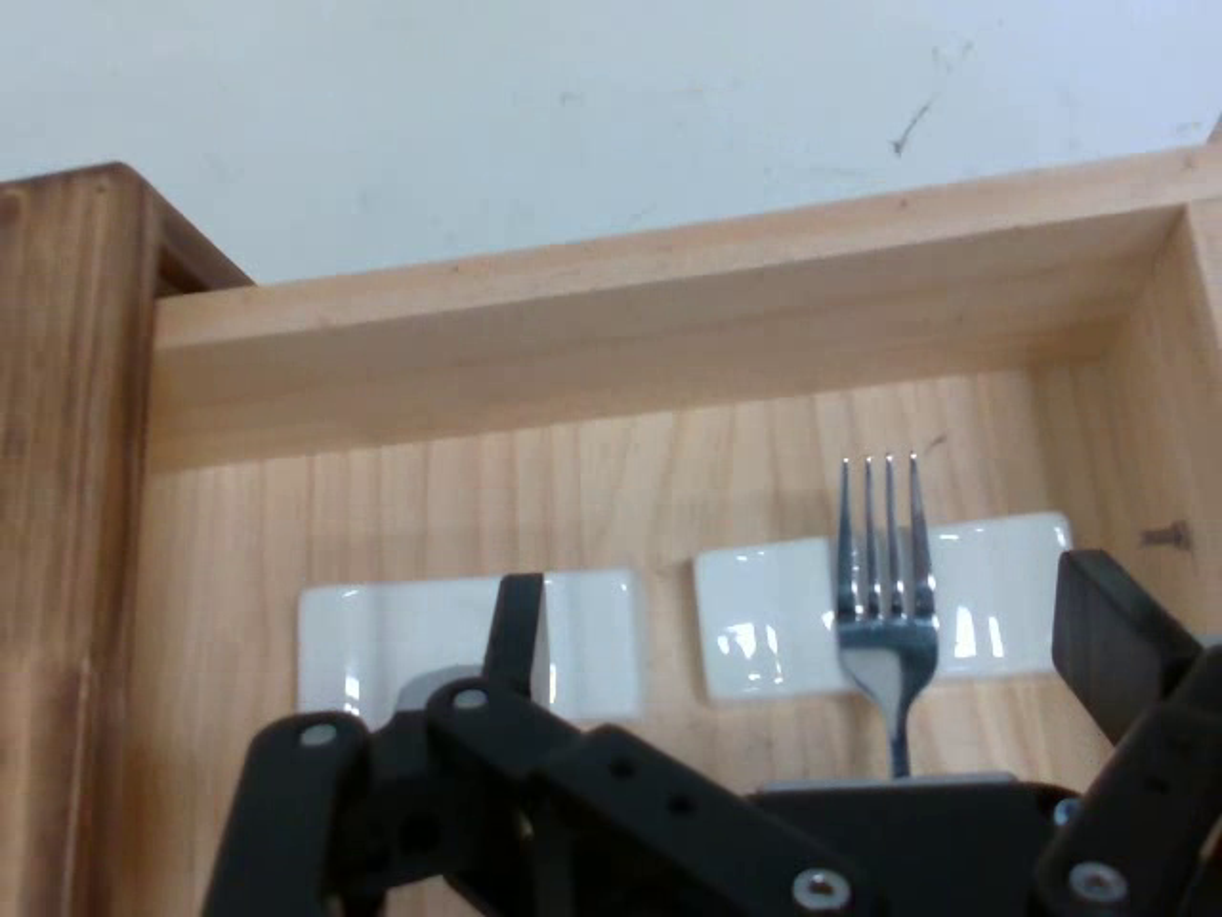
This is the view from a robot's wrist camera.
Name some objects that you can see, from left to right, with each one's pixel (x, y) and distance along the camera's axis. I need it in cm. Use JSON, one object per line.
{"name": "white ceramic rectangular dish", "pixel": [371, 652], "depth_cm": 33.8}
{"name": "light wooden drawer", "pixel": [648, 404], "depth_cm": 35.7}
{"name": "white ceramic rectangular dish", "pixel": [766, 616], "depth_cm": 32.0}
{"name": "silver metal fork", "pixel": [886, 642], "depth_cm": 31.0}

